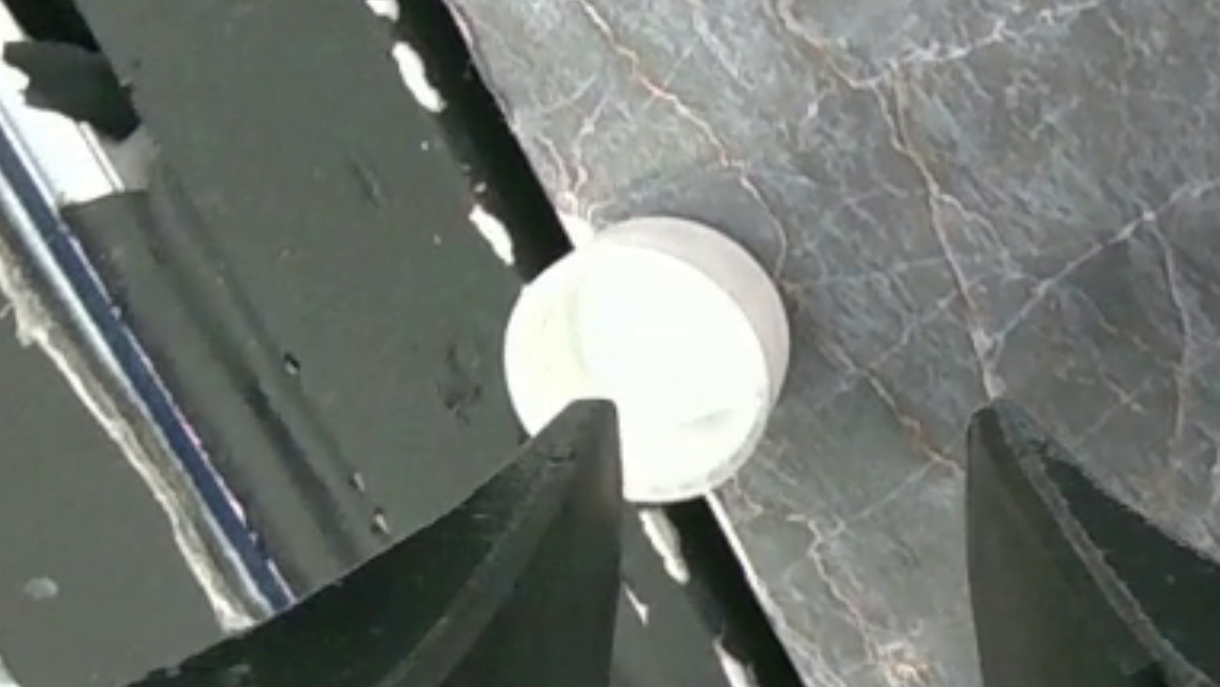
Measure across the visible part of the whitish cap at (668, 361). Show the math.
Physical size ~ 3.0 cm
Opposite edges: (541, 272), (764, 428)
Size in pixels = sqrt((764 - 541)**2 + (428 - 272)**2) = 272 px
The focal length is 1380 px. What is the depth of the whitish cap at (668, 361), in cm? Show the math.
Depth = focal length * physical size / size in pixels = 1380 * 3.0 / 272 = 15.2 cm
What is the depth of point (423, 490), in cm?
18.5
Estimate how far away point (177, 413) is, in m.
0.19
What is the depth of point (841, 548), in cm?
17.4
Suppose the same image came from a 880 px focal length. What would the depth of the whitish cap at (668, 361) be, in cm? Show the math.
Depth = focal length * physical size / size in pixels = 880 * 3.0 / 272 = 9.7 cm
